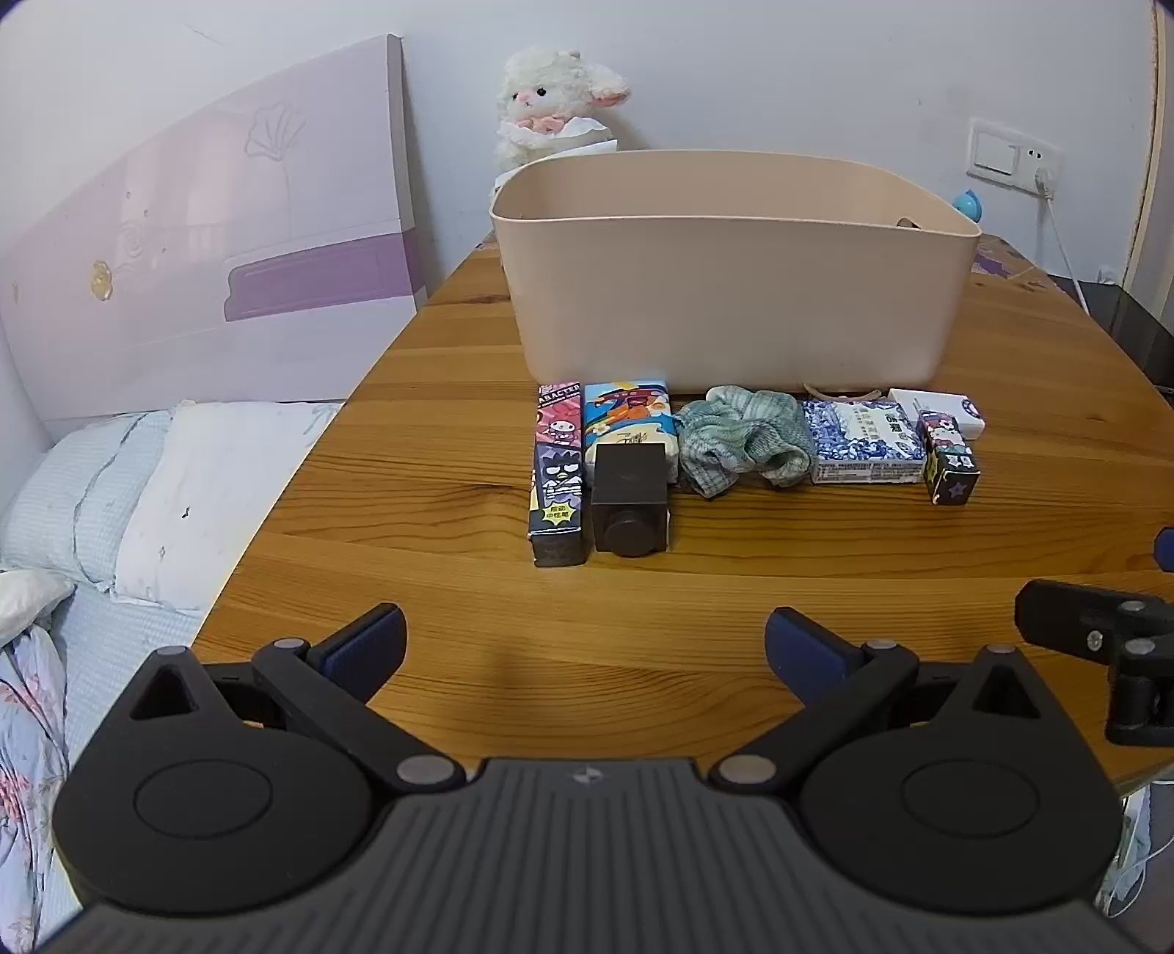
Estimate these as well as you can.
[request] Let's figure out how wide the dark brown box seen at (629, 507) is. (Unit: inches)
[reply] I'd say 1.3 inches.
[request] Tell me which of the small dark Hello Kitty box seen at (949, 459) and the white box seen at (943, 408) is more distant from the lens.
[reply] The white box is more distant.
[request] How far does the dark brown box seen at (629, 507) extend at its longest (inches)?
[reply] close to 2.1 inches
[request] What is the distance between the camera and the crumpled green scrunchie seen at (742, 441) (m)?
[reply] The crumpled green scrunchie seen at (742, 441) sits about 0.233 meters away.
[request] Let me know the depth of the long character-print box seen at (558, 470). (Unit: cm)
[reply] The camera is 26.0 centimeters from the long character-print box seen at (558, 470).
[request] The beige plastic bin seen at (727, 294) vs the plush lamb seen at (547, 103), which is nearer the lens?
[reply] The beige plastic bin is in front.
